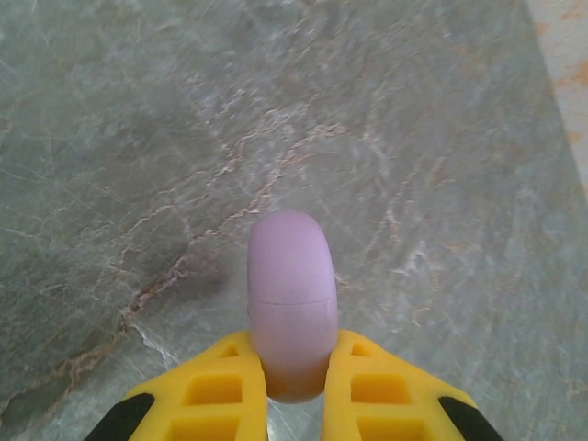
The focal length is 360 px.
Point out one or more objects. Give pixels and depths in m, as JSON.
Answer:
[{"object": "lilac charging case", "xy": [292, 294], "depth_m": 0.075}]

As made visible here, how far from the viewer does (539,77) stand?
0.39 meters

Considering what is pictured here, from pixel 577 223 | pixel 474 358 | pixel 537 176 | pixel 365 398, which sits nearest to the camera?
pixel 365 398

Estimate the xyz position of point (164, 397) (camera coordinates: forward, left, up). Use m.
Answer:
(0.063, 0.022, -0.031)

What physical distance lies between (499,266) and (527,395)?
0.10m

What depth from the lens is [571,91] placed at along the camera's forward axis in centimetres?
44.5

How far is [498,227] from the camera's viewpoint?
277mm

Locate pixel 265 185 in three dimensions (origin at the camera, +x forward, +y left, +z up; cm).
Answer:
(15.2, 1.0, 1.5)

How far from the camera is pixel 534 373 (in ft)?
0.91

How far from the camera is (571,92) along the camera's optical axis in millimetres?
445

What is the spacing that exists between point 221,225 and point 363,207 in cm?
8.1

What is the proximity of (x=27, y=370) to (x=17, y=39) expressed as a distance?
95 mm

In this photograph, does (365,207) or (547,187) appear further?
(547,187)

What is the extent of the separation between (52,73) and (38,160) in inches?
1.11

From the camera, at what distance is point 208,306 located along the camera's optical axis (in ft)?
0.42

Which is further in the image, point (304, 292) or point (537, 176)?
point (537, 176)

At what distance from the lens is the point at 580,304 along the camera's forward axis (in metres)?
0.36

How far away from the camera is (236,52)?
153mm
